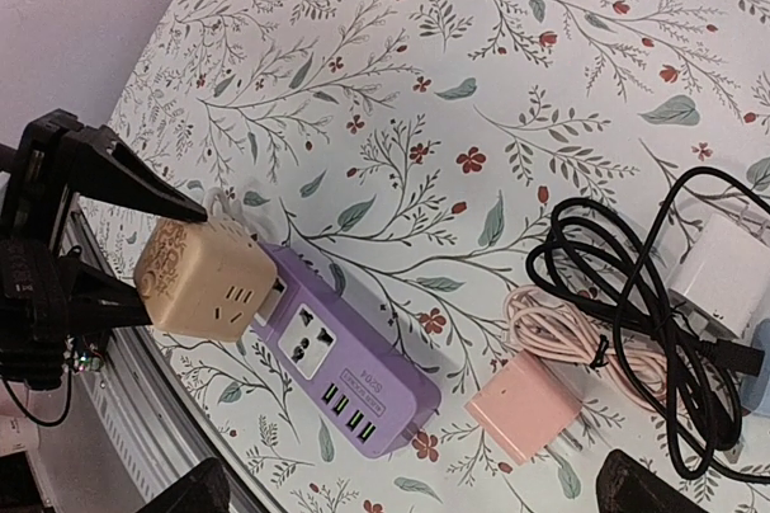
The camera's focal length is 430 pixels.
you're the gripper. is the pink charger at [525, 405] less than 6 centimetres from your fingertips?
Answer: no
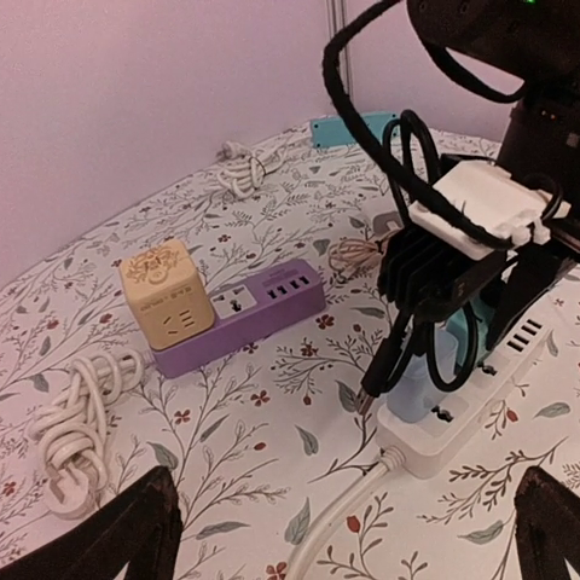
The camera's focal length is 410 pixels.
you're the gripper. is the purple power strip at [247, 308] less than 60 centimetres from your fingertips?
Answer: yes
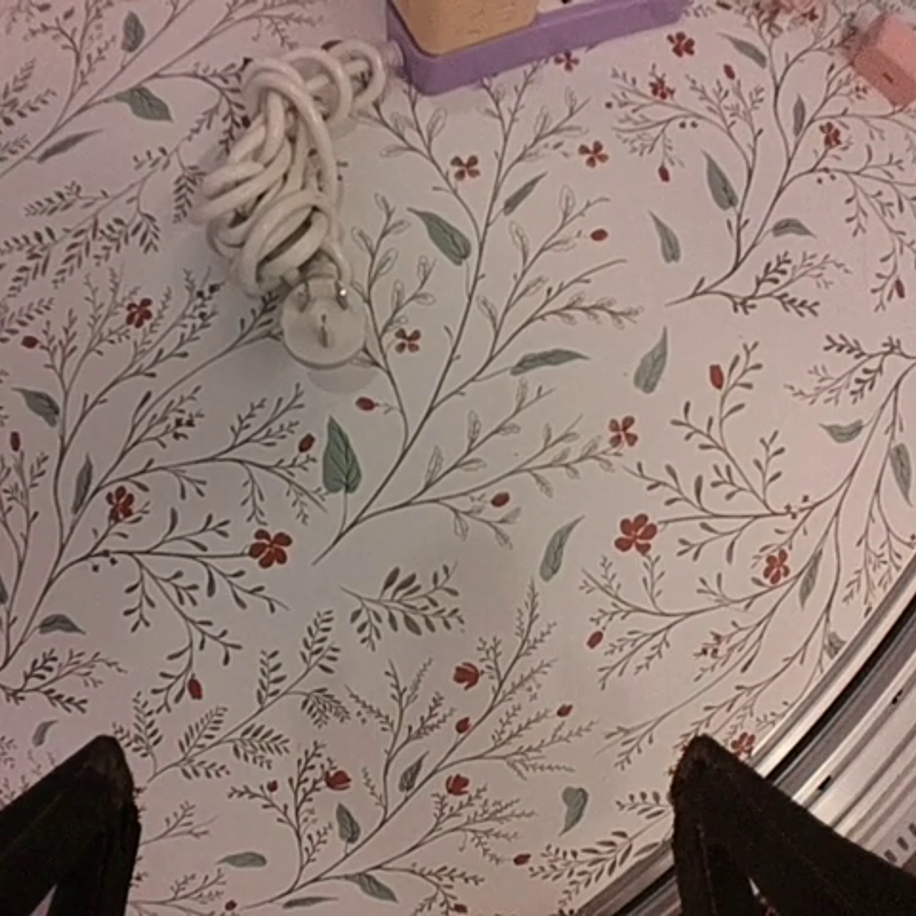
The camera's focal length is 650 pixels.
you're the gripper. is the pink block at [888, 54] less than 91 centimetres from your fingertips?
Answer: yes
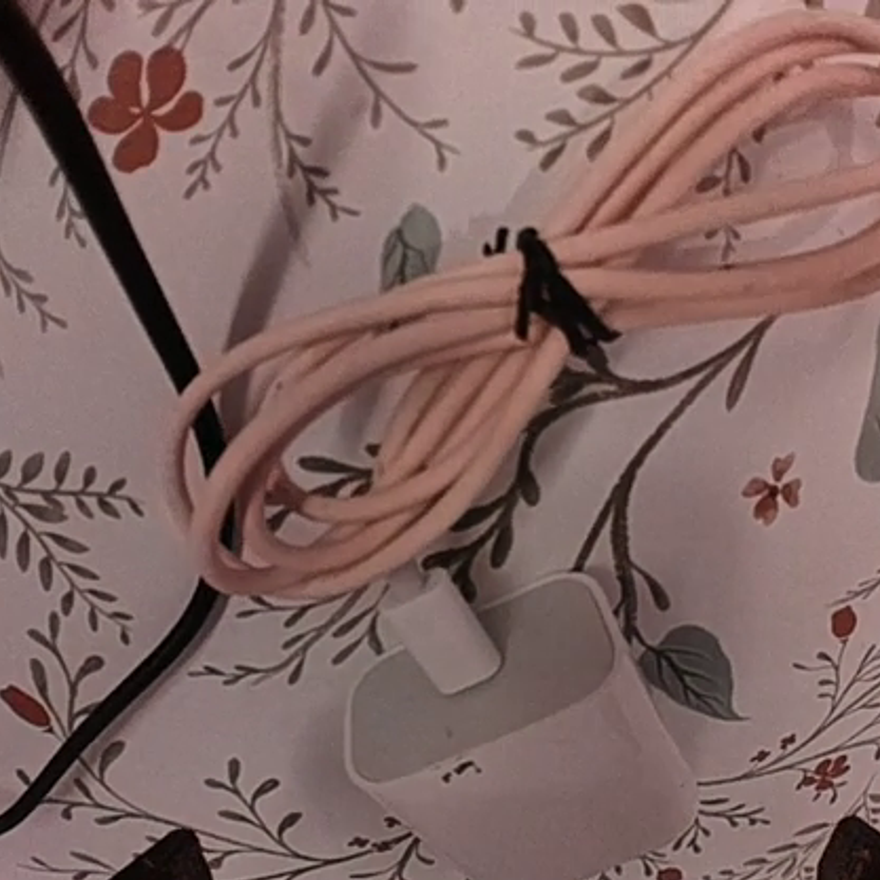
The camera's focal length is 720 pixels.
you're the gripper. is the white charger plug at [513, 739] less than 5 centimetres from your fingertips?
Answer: yes
